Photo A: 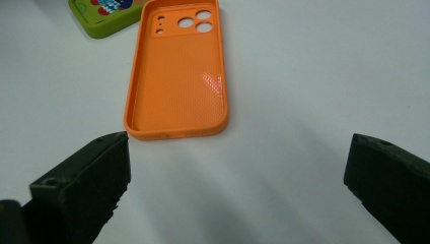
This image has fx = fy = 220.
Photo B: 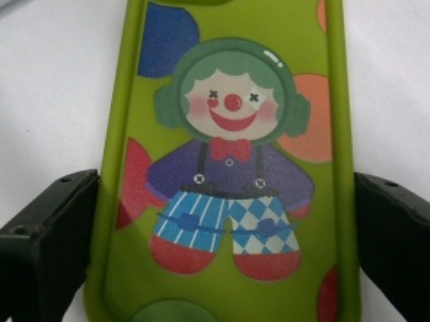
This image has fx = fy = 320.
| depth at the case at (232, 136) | 8.9 centimeters. |
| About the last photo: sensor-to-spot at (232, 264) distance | 7.9 centimeters. |
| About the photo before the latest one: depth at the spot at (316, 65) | 18.0 centimeters. |
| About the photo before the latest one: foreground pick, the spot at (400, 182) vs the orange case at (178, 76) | The spot at (400, 182). |
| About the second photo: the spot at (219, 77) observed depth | 9.4 centimeters. |
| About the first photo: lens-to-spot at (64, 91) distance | 19.1 centimeters. |
